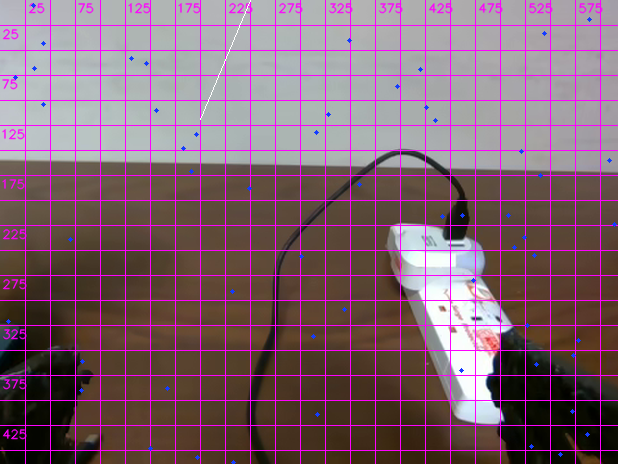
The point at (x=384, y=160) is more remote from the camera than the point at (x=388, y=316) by 25.7 centimetres.
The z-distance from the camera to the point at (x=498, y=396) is 9.7 centimetres.
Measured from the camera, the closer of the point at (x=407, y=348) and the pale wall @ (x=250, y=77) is the point at (x=407, y=348).
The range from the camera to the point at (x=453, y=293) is 33.4 centimetres.
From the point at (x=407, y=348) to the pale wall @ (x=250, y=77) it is 39.3 centimetres.
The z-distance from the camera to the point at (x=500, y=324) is 31.1 centimetres.
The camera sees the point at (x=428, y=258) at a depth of 34.1 centimetres.
